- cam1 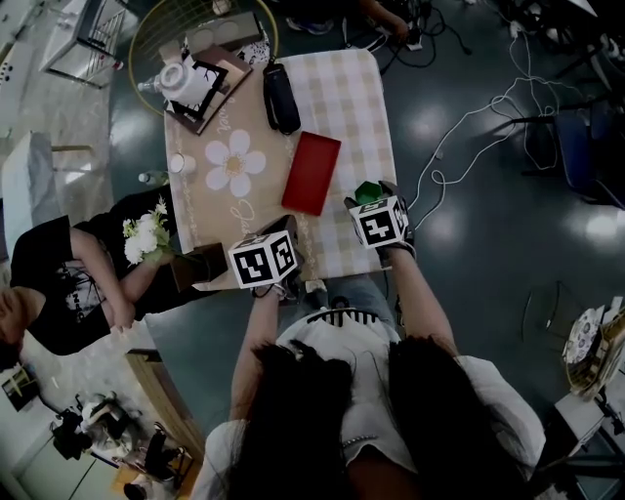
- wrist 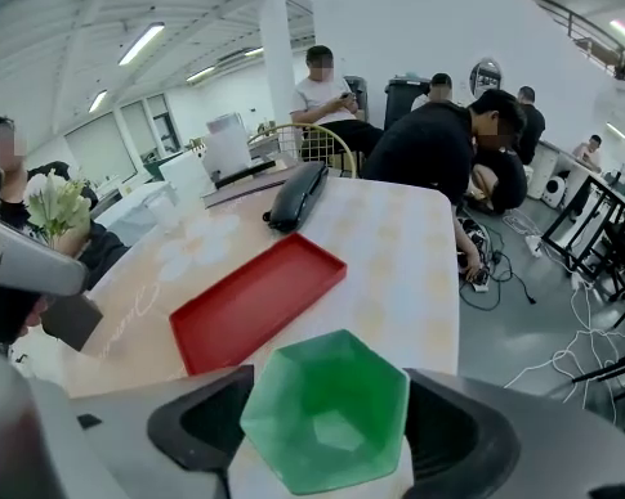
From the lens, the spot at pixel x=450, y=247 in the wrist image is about 23 centimetres away.
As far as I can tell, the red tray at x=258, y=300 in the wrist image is 21 centimetres from the camera.
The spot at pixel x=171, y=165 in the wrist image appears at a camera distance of 318 centimetres.
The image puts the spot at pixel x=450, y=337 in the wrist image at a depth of 14 centimetres.
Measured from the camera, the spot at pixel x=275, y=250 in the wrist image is 26 centimetres away.
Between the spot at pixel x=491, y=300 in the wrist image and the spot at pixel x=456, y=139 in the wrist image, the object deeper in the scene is the spot at pixel x=491, y=300 in the wrist image.
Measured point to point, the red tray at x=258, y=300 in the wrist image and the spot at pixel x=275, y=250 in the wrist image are 8 centimetres apart.
